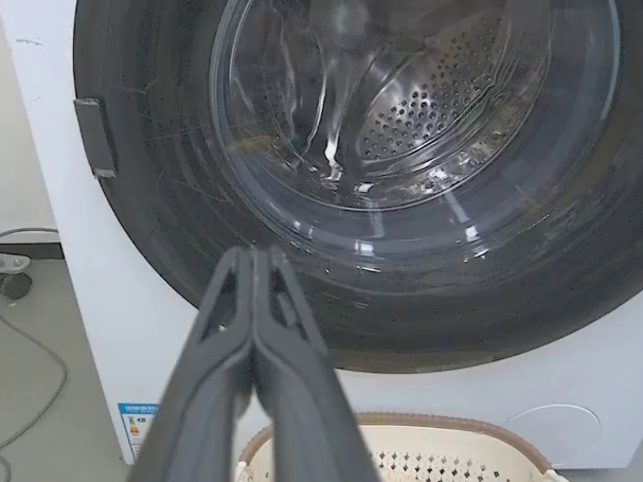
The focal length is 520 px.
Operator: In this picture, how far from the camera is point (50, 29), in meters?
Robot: ~0.362 m
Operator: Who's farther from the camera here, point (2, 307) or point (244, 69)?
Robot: Point (2, 307)
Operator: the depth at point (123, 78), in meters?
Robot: ~0.360 m
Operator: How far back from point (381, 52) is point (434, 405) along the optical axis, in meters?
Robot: ~0.145 m
